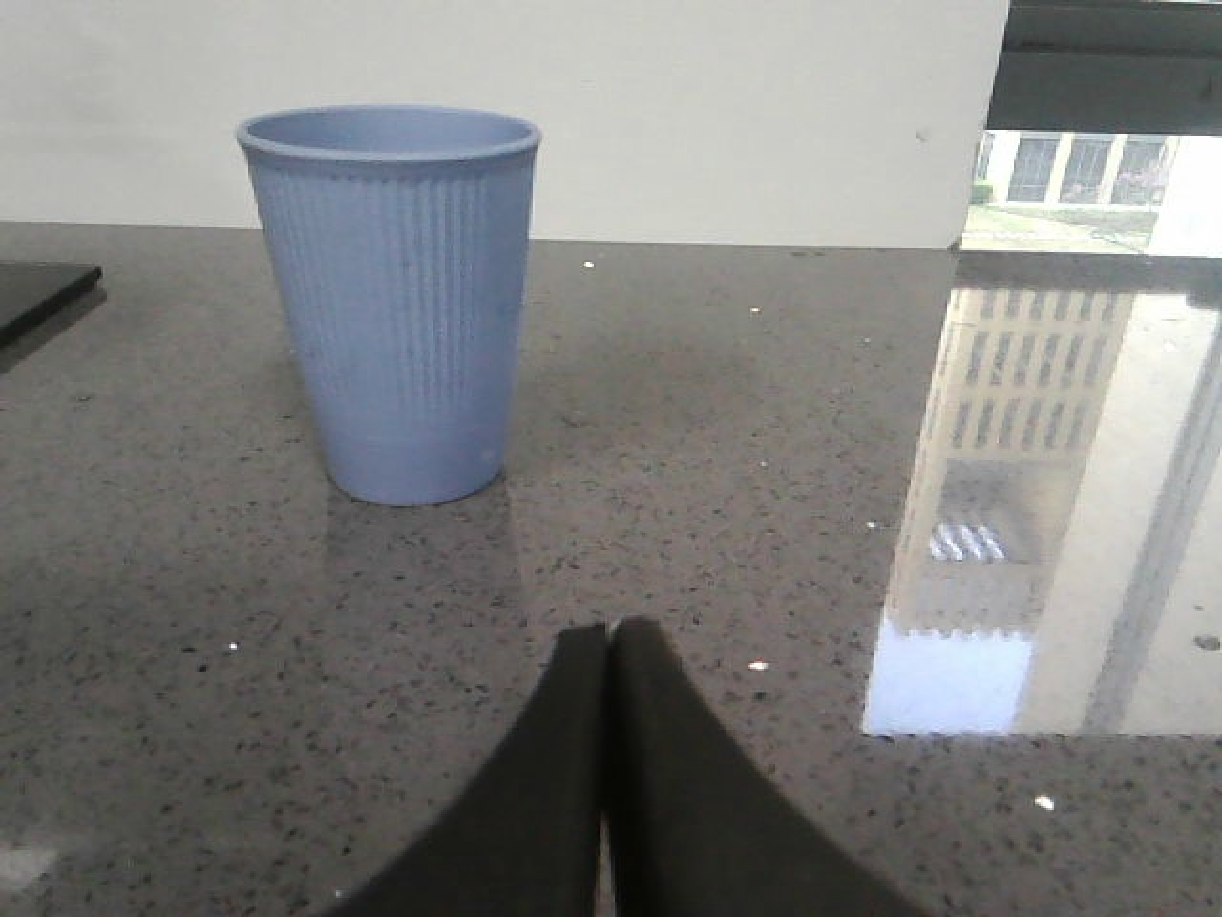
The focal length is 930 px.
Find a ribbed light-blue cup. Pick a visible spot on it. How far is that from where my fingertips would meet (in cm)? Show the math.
Where the fingertips would meet: pixel (623, 692), depth ≈ 11.7 cm
Ribbed light-blue cup: pixel (392, 205), depth ≈ 23.4 cm
Forward = object depth - fingertip depth = 23.4 - 11.7 = 11.7 cm
Right of the fingertips ≈ -5.7 cm
Down from the fingertips ≈ -9.0 cm
Straight-line distance = sqrt(forward^2 + right^2 + down^2) = sqrt(11.7^2 + (-5.7)^2 + (-9.0)^2) = 15.8 cm
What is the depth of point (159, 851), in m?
0.177
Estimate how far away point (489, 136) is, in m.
0.294
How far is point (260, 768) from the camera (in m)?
0.196
